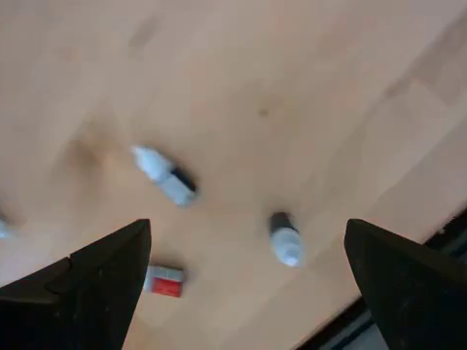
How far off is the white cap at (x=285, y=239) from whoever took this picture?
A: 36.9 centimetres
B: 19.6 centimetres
B
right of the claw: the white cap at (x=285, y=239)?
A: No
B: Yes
B
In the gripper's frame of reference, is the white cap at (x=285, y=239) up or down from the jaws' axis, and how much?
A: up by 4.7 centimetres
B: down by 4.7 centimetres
B
